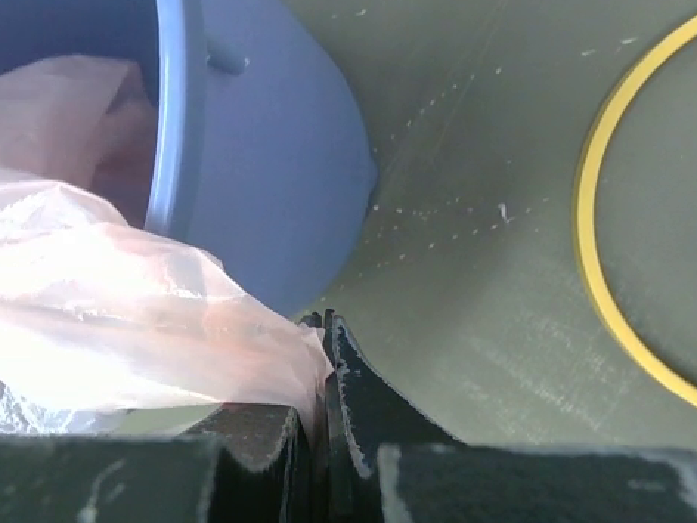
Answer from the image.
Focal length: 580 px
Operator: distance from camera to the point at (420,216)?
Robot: The camera is 37.8 cm from the point at (420,216).
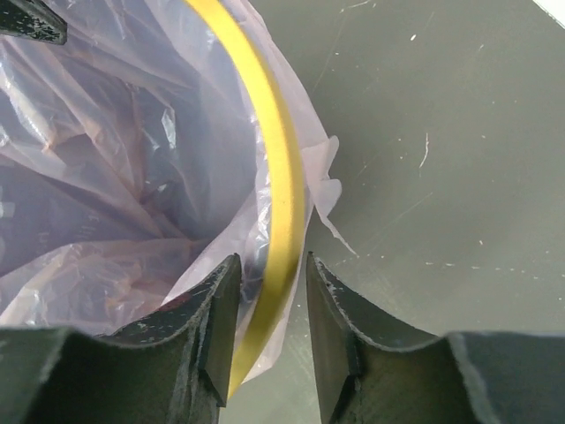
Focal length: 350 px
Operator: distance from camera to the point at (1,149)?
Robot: The camera is 22.7 cm from the point at (1,149).
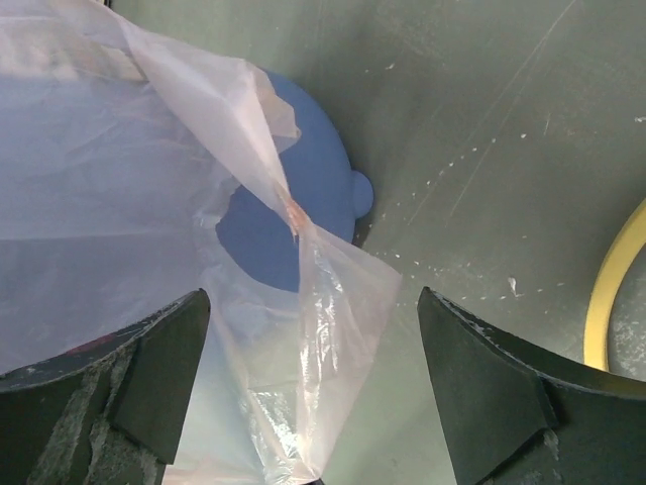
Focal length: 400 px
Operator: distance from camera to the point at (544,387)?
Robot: The camera is 7.0 cm from the point at (544,387).
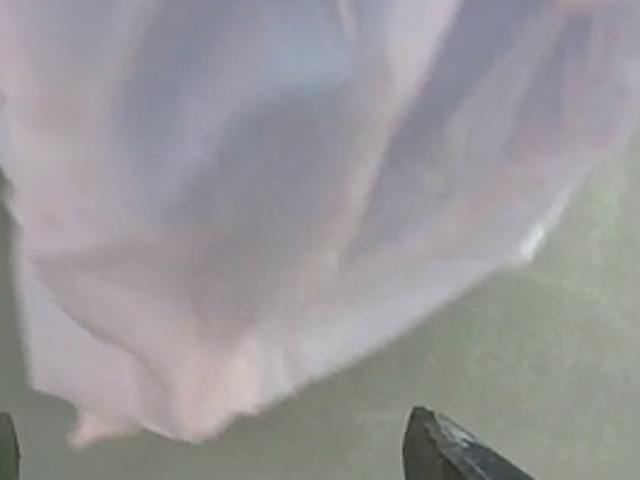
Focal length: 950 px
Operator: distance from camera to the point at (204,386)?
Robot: The camera is 20.1 cm from the point at (204,386).
